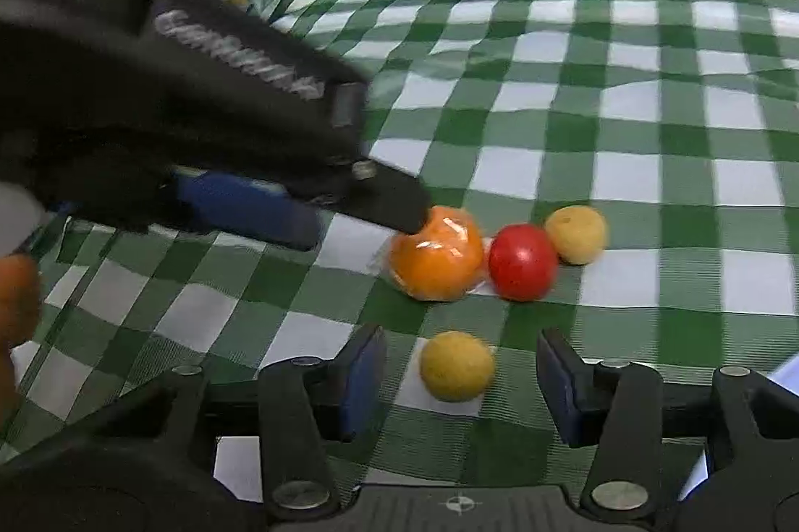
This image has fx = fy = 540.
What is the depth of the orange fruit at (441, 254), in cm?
21.5
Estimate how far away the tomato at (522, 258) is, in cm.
21.7
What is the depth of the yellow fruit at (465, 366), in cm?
19.4
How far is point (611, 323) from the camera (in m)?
0.21
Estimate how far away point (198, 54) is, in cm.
8.0
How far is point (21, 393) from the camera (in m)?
0.20
